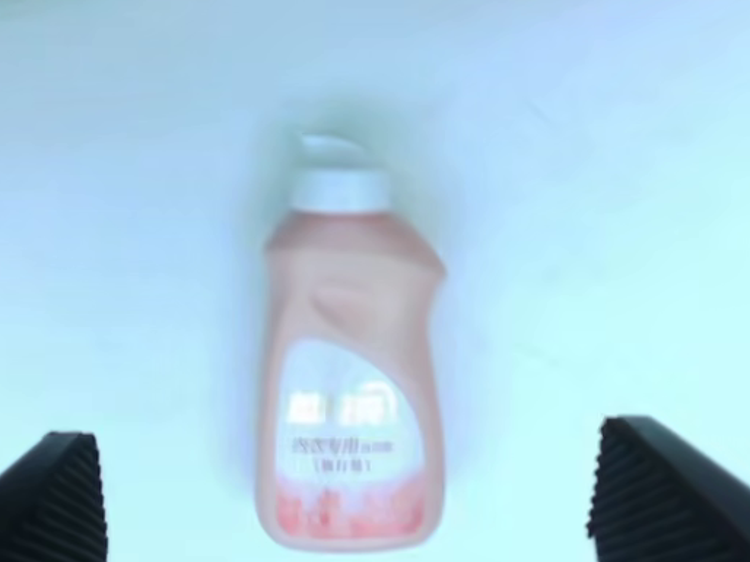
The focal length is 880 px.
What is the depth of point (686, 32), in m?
0.26
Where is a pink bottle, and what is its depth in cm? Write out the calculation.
Location: (352, 463)
Edge pixels: (269, 341), (428, 348)
Size in pixels = √((428 - 269)² + (348 - 341)²) = 159 px
Actual size ≈ 4.6 cm
Distance from the camera = focal length × actual size / size in pixels = 880 × 4.6 / 159 = 25.5 cm
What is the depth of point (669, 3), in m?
0.26
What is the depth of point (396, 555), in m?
0.27
